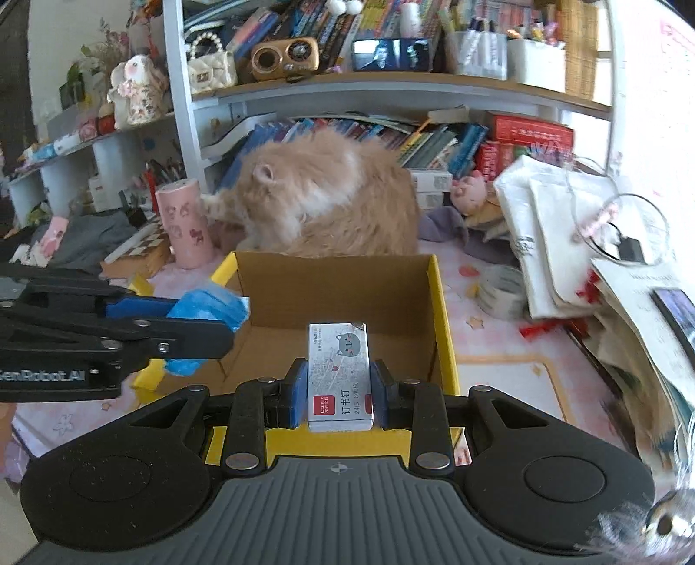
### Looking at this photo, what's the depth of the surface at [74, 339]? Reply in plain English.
Depth: 7.8 cm.

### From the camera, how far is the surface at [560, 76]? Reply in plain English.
Depth: 40.9 cm.

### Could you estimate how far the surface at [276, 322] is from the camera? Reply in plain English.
That's 41.9 cm.

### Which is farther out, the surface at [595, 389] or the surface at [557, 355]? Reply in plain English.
The surface at [557, 355] is the farther one.

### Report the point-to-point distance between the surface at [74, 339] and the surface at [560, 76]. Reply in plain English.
Approximately 74.7 cm.

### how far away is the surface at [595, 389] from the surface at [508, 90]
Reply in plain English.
Straight line: 53.3 cm.

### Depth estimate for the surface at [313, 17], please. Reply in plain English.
Looks like 50.3 cm.

